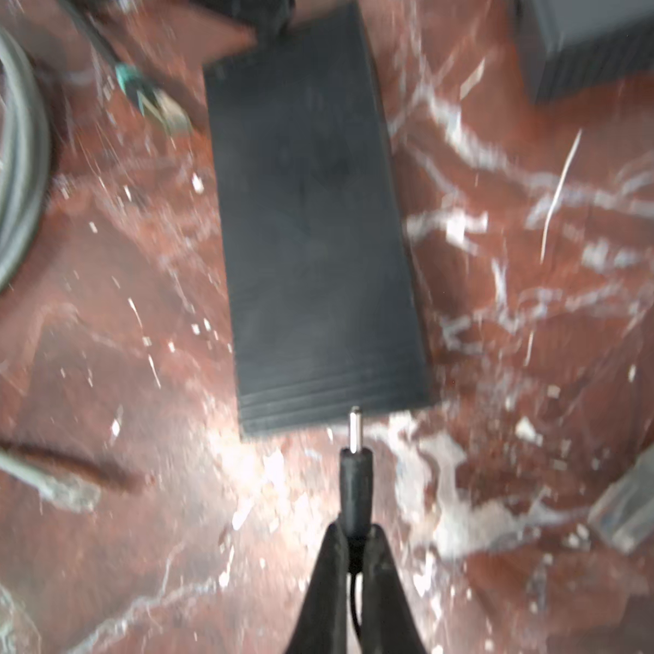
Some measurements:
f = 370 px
Question: From this photo, how wide is the switch seen at [315, 237]? Report lengths in centimetres. Roughly is fine. Return JSON.
Answer: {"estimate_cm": 7}

Question: How far into the scene is the switch seen at [315, 237], counting from the camera? Report lengths in centimetres. Roughly is fine. Return JSON.
Answer: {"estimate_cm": 13}

Question: How long is the switch seen at [315, 237] in reality? Report lengths in centimetres. Roughly is fine. Return JSON.
Answer: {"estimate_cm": 14}

